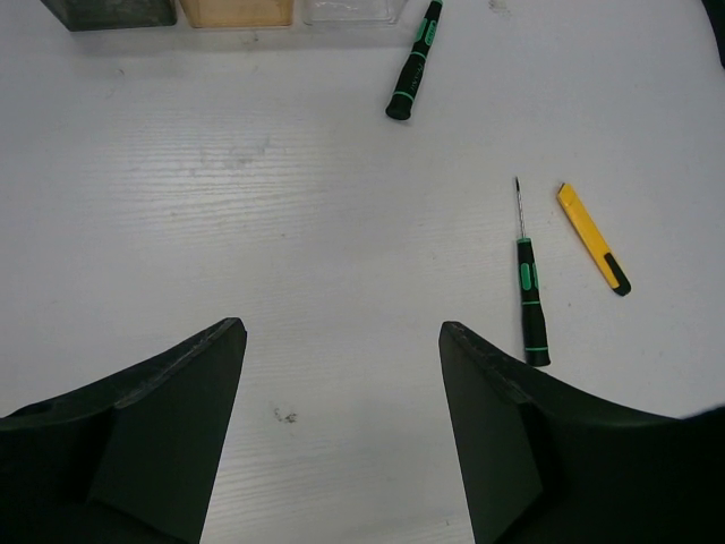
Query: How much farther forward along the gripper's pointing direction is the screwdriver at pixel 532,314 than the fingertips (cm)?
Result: 11.0 centimetres
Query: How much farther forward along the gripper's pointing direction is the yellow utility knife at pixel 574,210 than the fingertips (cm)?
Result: 17.8 centimetres
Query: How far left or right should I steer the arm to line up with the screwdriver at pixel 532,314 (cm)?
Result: right 13.7 centimetres
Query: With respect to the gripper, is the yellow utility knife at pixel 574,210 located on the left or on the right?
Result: right
